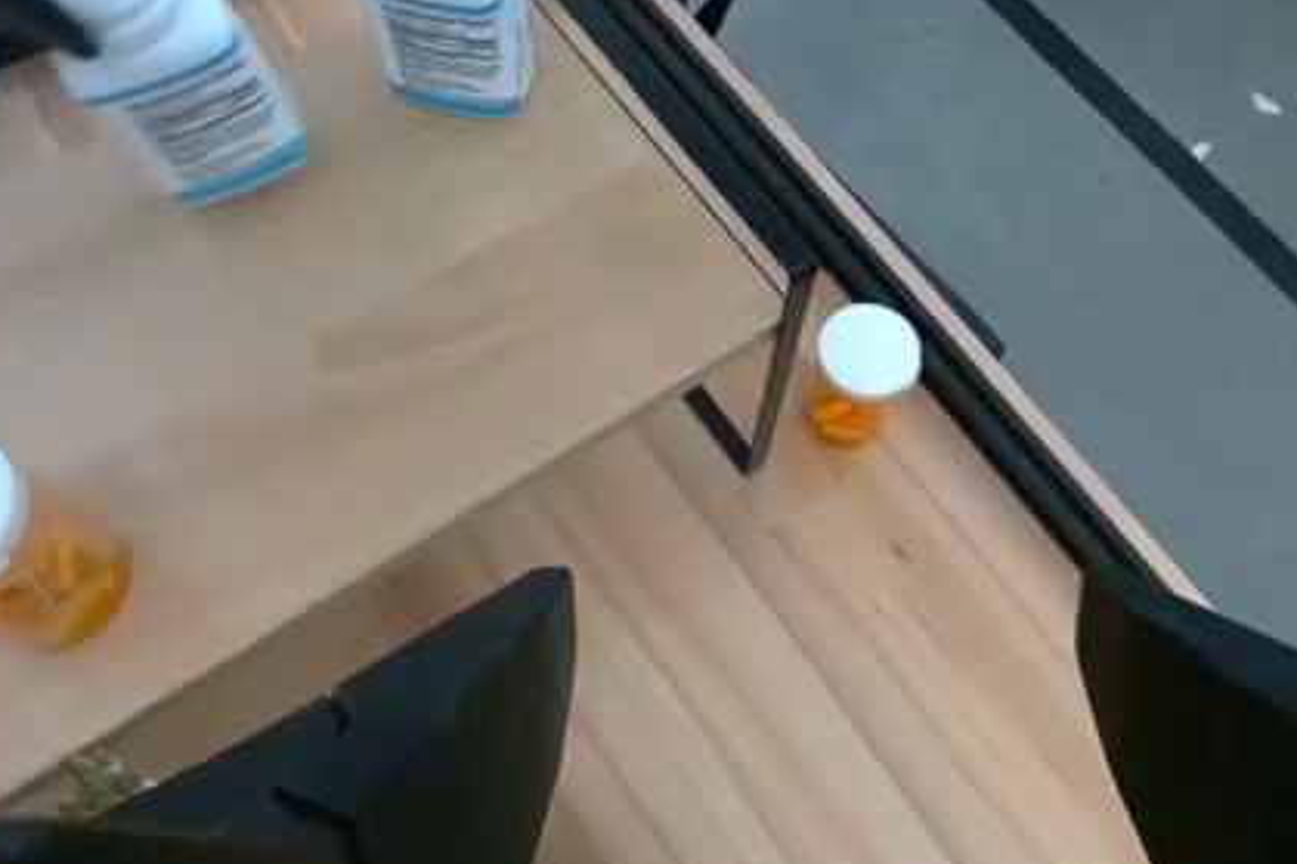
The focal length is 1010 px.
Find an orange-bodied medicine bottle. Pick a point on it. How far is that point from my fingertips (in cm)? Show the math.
Where the fingertips would meet: at (837, 604), depth ≈ 10.9 cm
Orange-bodied medicine bottle: at (865, 348), depth ≈ 44.0 cm
Ahead = object depth - fingertip depth = 44.0 - 10.9 = 33.1 cm
Right of the fingertips ≈ 4.4 cm
Down from the fingertips ≈ -5.5 cm
Distance = sqrt(ahead^2 + right^2 + down^2) = sqrt(33.1^2 + 4.4^2 + (-5.5)^2) = 33.8 cm
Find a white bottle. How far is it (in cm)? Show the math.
Location: (177, 82)
Opposite edges: (82, 101), (227, 7)
Span in pixels = sqrt((227 - 82)^2 + (101 - 7)^2) = 173 px
Actual span ≈ 5.0 cm
Depth = focal length * actual span / span in pixels = 1010 * 5.0 / 173 = 29.2 cm
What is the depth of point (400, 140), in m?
0.374
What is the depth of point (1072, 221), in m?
1.616
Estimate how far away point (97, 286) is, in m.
0.339
